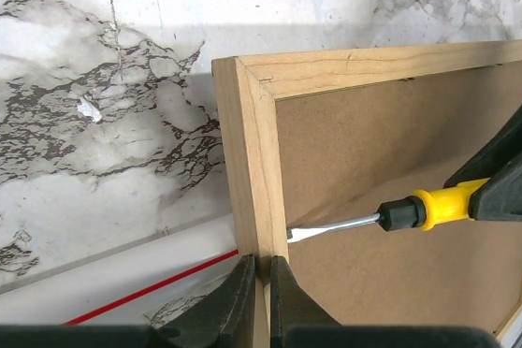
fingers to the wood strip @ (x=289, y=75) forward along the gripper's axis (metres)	0.05
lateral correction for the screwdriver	right
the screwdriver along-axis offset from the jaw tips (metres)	0.03
